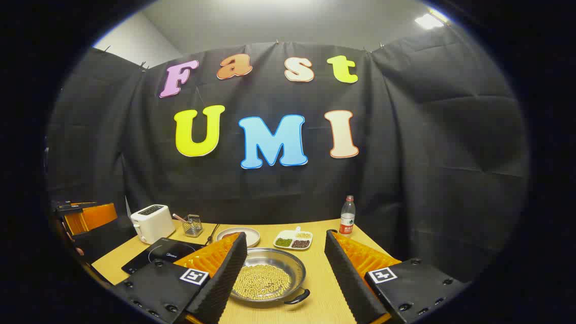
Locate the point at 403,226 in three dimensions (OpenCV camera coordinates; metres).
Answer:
(0.722, 0.448, 0.758)

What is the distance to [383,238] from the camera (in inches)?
33.42

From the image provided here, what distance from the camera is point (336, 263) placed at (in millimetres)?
96

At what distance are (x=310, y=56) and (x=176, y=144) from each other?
1.06 metres

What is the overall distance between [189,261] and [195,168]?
88.6 cm

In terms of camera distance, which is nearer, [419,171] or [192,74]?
[419,171]

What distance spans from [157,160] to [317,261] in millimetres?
1032

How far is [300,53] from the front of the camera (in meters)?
0.86

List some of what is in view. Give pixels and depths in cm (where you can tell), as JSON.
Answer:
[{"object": "white toaster", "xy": [152, 223], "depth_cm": 49.4}, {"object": "light wooden worktop", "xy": [325, 304]}]

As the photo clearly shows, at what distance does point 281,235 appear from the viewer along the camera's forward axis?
0.69 m

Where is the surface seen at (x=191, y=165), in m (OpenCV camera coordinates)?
(-0.555, 0.019, 0.821)

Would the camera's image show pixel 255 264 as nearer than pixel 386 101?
Yes

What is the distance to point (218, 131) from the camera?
831mm

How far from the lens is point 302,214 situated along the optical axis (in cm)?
87.9

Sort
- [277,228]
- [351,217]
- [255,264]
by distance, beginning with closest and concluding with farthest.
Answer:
[255,264] < [351,217] < [277,228]

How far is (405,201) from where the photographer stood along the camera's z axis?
76.8 cm

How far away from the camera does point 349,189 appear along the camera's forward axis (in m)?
0.89

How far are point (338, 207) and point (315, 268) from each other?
50.1cm
